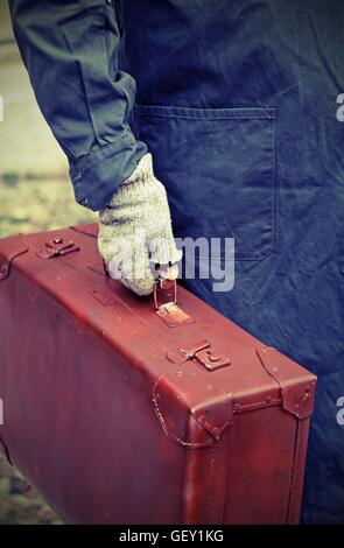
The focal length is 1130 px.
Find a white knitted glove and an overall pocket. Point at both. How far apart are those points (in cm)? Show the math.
White knitted glove: at (139, 232), depth: about 120.6 cm
Overall pocket: at (216, 171), depth: about 128.5 cm
Offset across the image: about 11.1 cm
Depth offset = 128.5 - 120.6 = 7.9 cm
Straight-line distance = sqrt(offset across the image^2 + depth offset^2) = sqrt(11.1^2 + 7.9^2) = 13.6 cm
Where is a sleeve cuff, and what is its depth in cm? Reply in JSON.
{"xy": [105, 170], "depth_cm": 118.3}
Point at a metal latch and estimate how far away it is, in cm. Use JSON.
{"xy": [201, 356], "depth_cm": 117.0}
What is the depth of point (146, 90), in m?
1.30
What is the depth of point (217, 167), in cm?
128.3
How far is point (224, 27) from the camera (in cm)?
124.5
